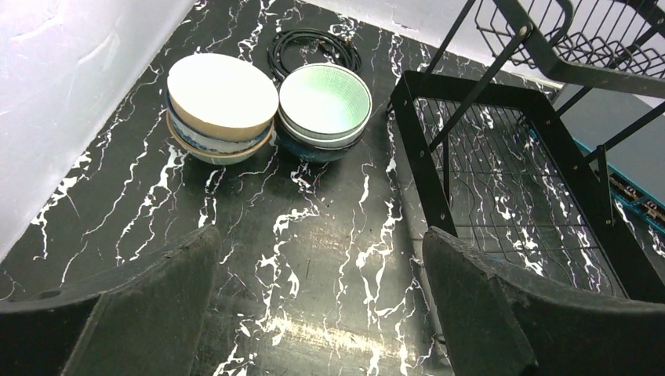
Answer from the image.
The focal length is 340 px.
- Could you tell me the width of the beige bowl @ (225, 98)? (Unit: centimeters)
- 11.1 cm.
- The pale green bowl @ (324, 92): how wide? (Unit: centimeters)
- 11.1 cm.
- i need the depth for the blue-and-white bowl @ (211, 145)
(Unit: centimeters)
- 35.5 cm.
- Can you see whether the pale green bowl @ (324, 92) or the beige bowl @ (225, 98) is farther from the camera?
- The pale green bowl.
